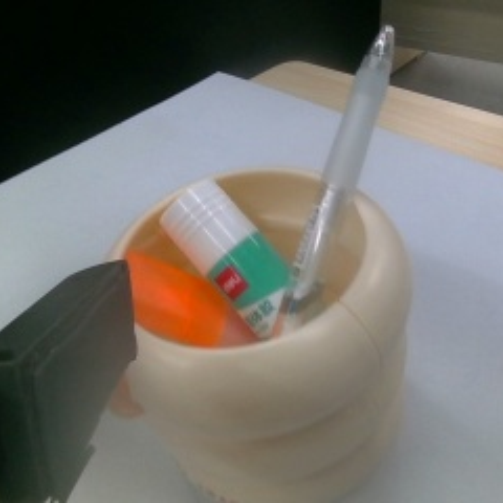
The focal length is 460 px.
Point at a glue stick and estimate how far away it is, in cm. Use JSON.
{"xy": [208, 227], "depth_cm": 15.4}
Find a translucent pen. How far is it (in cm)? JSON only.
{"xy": [300, 304], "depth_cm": 14.1}
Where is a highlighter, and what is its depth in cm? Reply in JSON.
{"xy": [183, 311], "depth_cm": 15.7}
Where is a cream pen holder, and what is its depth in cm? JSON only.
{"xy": [273, 413], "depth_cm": 11.6}
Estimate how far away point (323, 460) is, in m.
0.143
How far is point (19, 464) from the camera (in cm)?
6.2
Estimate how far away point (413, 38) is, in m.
1.480
